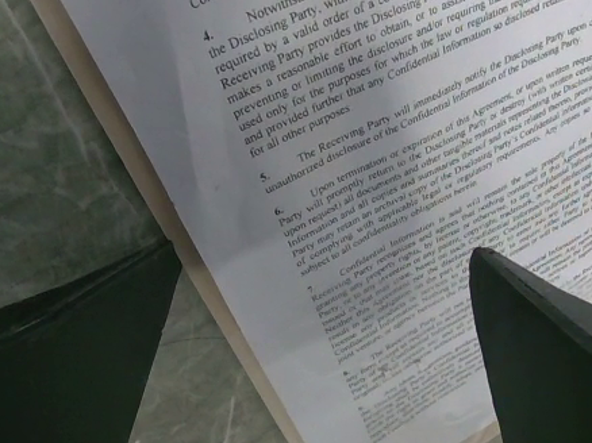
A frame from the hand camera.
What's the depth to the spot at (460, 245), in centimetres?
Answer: Approx. 20.1 cm
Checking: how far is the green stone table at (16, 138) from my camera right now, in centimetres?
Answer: Approx. 12.7 cm
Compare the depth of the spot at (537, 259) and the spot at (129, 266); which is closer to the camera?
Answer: The spot at (129, 266)
